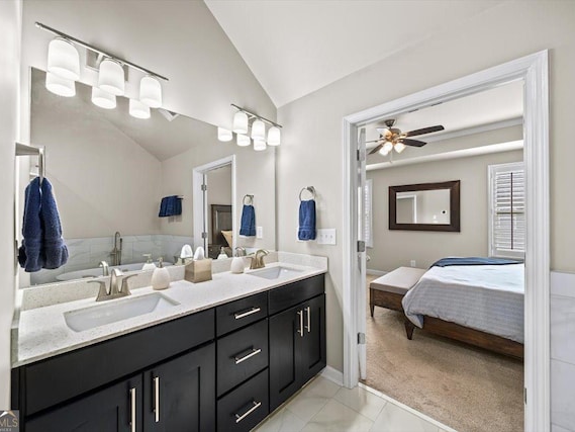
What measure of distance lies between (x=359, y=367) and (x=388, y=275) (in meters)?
1.66

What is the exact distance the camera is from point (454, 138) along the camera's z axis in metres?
4.05

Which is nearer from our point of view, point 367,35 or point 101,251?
point 101,251

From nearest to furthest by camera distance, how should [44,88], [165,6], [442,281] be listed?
1. [44,88]
2. [165,6]
3. [442,281]

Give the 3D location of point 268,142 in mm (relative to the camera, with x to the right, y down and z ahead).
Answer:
(-180, -662, 2258)

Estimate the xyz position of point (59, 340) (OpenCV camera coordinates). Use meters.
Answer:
(-0.81, 0.44, 0.86)

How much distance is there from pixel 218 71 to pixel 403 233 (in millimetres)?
4602

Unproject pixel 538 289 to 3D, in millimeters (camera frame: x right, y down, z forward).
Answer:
(1189, 351, 1252)

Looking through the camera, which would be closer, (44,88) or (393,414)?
(44,88)

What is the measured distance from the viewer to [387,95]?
1.75 meters

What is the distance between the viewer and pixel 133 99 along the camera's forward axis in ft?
4.90

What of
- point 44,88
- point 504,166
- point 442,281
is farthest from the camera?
point 504,166

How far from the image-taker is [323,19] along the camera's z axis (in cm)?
171

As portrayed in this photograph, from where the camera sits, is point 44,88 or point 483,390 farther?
point 483,390

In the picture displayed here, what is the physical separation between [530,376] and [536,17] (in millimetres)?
1740

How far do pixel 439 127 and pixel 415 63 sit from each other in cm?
175

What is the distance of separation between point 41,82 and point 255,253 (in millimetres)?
1670

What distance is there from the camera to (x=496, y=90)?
2.72 m

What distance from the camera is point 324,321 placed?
207 cm

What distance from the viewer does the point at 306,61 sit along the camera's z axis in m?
1.97

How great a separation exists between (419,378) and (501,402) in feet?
1.61

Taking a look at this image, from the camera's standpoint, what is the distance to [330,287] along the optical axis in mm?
2041

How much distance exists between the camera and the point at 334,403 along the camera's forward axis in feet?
5.76
